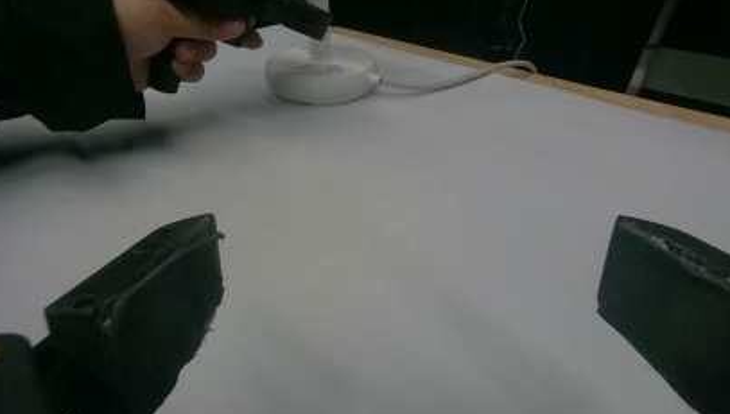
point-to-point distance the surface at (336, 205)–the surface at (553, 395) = 0.159 meters.
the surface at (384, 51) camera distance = 0.531 meters.
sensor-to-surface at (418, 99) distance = 0.400 meters.
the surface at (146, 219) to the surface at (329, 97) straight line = 0.202 meters.
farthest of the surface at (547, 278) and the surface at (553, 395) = The surface at (547, 278).
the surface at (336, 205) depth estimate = 0.257 meters.
